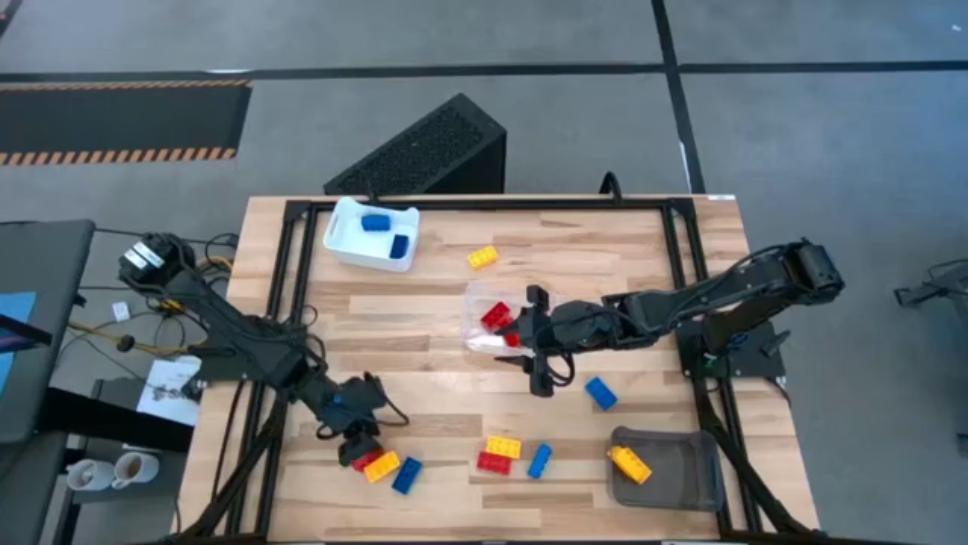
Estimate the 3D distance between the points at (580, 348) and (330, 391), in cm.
39.1
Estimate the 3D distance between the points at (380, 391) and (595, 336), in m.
0.389
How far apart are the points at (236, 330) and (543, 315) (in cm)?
46.3
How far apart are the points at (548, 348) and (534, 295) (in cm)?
11.4
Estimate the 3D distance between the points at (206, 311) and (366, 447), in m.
0.324
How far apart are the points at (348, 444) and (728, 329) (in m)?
0.695
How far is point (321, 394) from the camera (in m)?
0.720
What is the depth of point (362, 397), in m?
0.832
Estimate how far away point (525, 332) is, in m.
0.736
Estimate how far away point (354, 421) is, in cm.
83.7
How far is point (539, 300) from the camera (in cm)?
80.3
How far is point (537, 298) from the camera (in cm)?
80.3
